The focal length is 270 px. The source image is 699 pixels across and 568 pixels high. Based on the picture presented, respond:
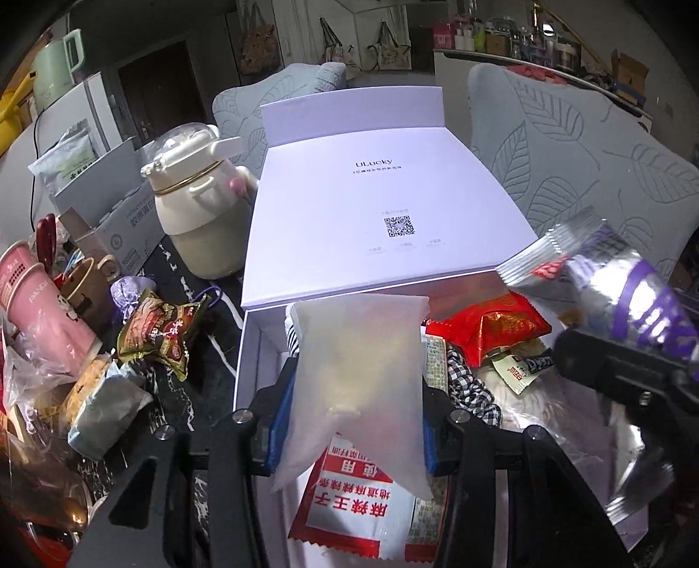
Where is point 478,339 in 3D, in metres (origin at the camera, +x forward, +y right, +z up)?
(0.144, 0.077, -0.026)

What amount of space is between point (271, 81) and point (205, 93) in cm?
324.9

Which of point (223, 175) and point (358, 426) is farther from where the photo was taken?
point (223, 175)

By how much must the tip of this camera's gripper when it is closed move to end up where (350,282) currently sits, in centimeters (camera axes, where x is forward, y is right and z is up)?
(3.3, 0.1, 4.3)

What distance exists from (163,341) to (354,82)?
2.075 m

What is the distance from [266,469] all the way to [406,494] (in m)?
0.054

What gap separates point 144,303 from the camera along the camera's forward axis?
0.211m

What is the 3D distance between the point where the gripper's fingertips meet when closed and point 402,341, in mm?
31

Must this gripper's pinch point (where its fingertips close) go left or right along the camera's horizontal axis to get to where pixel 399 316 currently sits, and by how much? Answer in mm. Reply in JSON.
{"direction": "right", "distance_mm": 25}

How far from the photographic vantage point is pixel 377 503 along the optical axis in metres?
0.075

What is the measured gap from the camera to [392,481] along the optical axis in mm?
82

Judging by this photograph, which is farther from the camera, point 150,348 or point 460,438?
point 150,348

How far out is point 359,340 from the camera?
0.387ft

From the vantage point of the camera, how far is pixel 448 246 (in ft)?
0.562

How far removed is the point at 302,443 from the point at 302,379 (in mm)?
26

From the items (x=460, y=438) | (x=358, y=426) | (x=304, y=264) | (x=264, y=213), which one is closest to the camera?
(x=460, y=438)

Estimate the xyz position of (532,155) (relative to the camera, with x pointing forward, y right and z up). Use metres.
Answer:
(0.287, 0.273, 0.208)

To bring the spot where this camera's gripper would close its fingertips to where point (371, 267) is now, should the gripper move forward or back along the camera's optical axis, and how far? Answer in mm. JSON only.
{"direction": "forward", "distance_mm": 37}

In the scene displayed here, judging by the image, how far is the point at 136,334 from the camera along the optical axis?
18.5 centimetres

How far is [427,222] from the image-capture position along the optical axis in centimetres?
18.4

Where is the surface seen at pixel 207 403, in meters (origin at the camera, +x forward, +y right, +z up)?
(0.183, -0.115, -0.087)

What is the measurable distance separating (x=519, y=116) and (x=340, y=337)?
1.355 feet

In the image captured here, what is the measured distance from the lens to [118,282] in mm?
240

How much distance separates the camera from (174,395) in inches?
7.44

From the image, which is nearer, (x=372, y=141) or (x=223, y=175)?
(x=223, y=175)

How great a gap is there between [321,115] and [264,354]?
10.47 inches

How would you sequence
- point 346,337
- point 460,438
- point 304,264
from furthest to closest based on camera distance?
point 304,264 > point 346,337 > point 460,438
